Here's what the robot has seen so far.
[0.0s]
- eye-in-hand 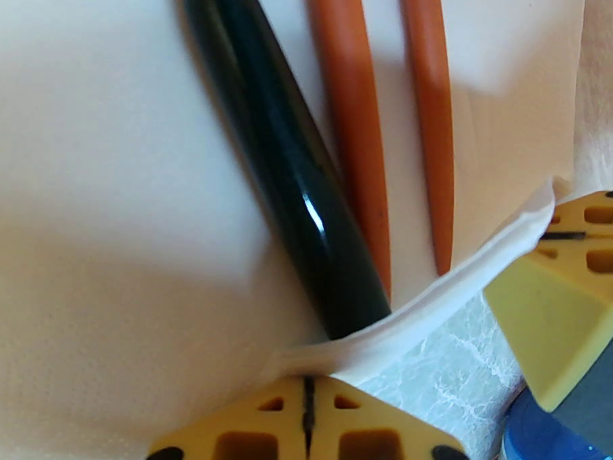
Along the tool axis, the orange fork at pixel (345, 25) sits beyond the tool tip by 13 millimetres.
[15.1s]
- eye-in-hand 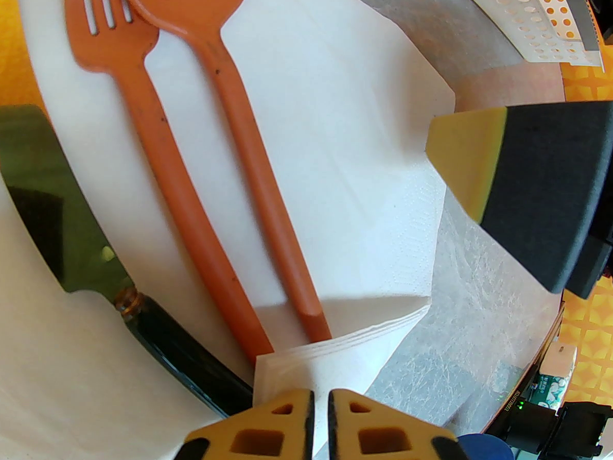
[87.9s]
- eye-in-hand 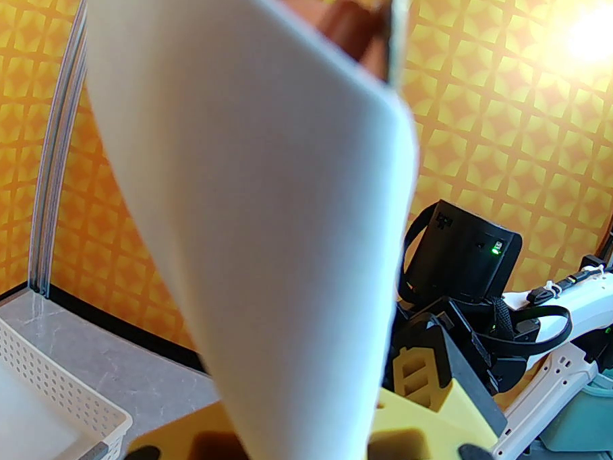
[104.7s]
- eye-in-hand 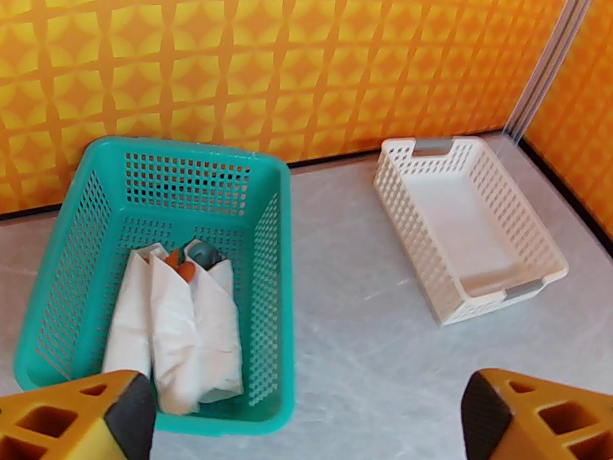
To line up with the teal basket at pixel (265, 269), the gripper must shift left.
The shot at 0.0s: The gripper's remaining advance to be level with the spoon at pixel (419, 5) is 25 millimetres.
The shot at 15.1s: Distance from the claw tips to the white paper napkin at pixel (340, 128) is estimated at 81 millimetres.
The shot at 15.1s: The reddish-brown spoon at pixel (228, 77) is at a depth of 78 millimetres.
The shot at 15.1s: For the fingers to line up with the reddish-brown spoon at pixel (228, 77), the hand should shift 15 millimetres left.
